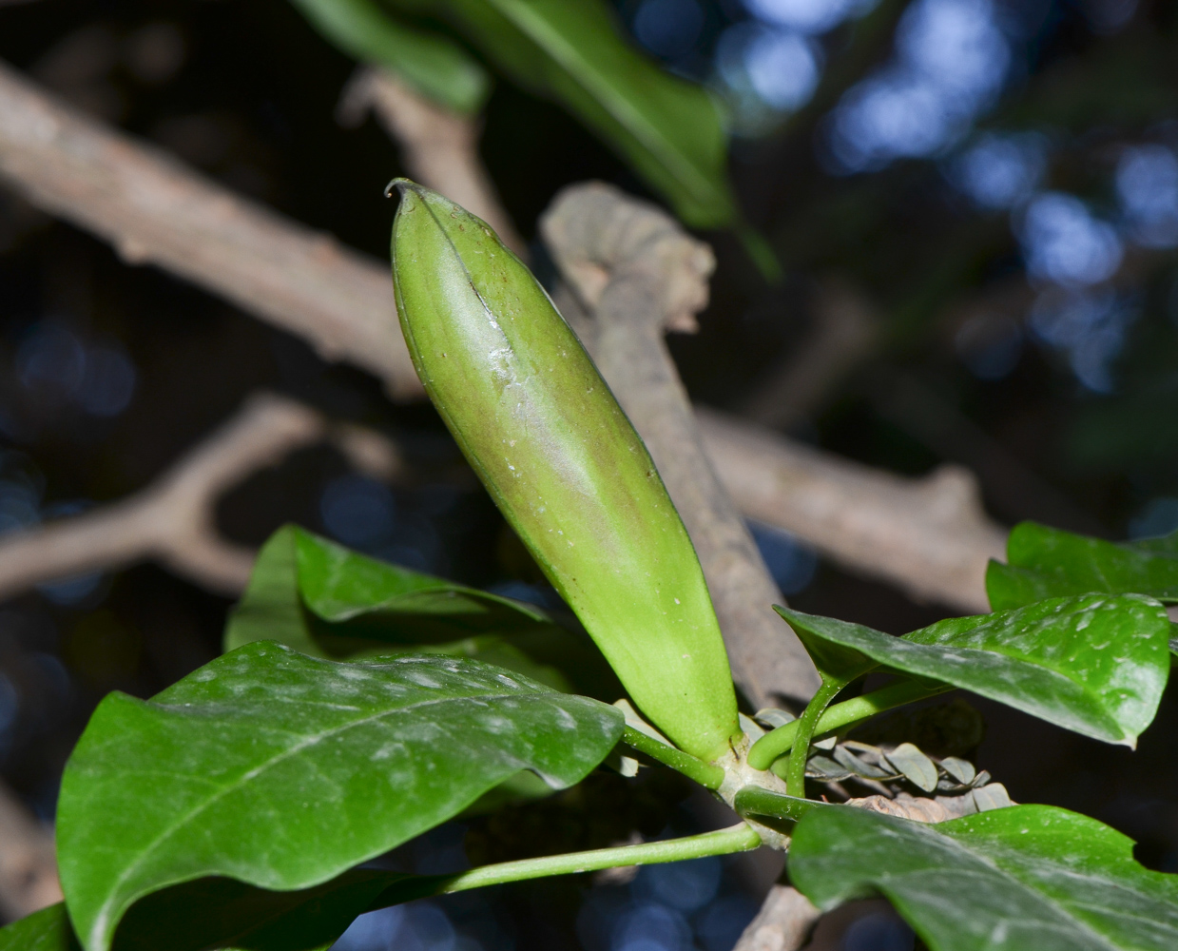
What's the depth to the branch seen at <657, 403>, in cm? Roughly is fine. 23
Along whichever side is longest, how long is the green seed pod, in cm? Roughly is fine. 7
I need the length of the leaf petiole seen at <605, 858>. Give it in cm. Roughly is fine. 4
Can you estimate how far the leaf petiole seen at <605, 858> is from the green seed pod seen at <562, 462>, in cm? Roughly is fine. 4
